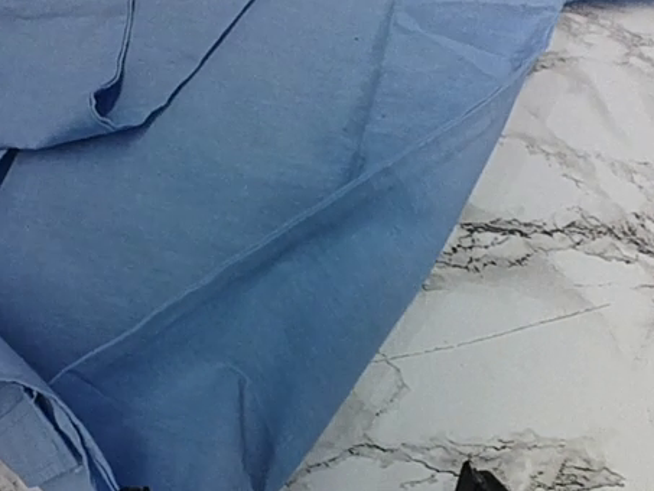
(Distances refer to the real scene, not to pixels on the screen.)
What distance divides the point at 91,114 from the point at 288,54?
10.3cm

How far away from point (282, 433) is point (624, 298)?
17.3 cm

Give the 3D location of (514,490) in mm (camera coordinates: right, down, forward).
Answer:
(84, 106, 190)

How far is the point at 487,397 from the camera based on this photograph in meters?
0.20

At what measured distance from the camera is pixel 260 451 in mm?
187

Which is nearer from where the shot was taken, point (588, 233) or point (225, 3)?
point (588, 233)

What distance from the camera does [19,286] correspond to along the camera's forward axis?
0.678ft

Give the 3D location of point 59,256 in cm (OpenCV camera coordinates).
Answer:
(-12.6, 0.4, 21.2)

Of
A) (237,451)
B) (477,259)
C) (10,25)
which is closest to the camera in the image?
(237,451)

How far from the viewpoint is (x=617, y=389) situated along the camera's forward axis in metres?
0.20

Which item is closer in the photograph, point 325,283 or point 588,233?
point 325,283

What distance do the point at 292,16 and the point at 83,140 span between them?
0.13 meters

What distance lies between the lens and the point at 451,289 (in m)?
0.21

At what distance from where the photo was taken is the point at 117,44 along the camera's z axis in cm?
24.5

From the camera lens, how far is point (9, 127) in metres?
0.22

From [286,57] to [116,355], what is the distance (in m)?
0.17

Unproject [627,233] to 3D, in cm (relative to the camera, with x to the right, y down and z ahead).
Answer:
(15.4, -0.7, 22.3)

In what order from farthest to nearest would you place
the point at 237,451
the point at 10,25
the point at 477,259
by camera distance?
1. the point at 10,25
2. the point at 477,259
3. the point at 237,451

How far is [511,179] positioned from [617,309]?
0.269ft

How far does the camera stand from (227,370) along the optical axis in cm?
19.5

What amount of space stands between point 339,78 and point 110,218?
0.426 ft

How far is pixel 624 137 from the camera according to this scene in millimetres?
238

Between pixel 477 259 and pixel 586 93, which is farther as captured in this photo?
pixel 586 93
